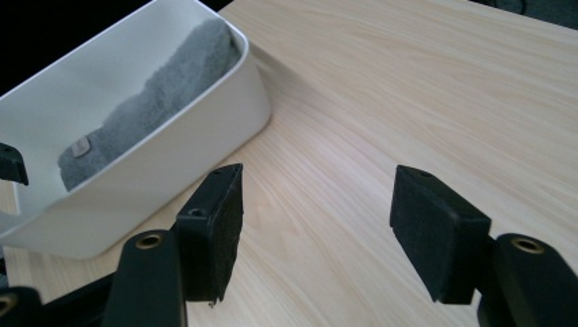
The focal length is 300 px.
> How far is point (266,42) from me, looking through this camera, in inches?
16.4 inches
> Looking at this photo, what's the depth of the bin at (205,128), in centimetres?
26.7 centimetres
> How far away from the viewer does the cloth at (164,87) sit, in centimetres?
29.4 centimetres
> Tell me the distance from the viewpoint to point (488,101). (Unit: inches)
11.1 inches
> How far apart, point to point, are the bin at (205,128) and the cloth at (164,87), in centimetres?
7.1 centimetres
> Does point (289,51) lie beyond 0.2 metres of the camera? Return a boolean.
true
